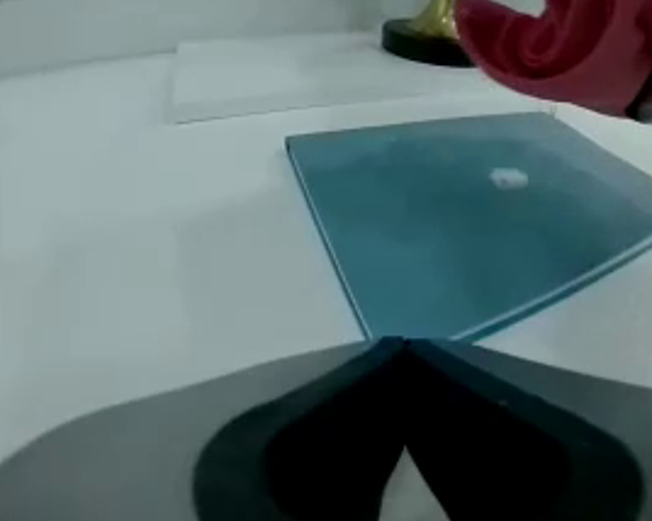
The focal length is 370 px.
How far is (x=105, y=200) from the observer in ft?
0.586

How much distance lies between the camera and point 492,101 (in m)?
0.279

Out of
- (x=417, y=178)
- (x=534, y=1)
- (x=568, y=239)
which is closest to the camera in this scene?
(x=568, y=239)

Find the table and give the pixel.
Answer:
(54, 276)

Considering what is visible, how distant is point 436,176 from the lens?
0.181 meters

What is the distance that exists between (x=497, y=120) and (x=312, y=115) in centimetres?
13.7

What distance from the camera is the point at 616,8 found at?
0.232ft

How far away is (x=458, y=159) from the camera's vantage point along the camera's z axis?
192mm

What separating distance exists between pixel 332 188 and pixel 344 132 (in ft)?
0.197

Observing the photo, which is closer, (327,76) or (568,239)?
(568,239)

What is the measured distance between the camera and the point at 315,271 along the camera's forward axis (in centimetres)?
15.0

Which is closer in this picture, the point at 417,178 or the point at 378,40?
the point at 417,178

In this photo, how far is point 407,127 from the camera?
22.0 cm

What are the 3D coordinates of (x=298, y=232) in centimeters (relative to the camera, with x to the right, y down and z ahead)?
(-1.3, -1.2, 16.5)

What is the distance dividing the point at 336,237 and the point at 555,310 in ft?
0.304

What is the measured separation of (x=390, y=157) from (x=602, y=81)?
12.0 centimetres

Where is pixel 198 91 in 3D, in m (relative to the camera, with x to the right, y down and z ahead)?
(-0.098, -0.119, 0.249)

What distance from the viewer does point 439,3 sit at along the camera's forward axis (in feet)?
0.989
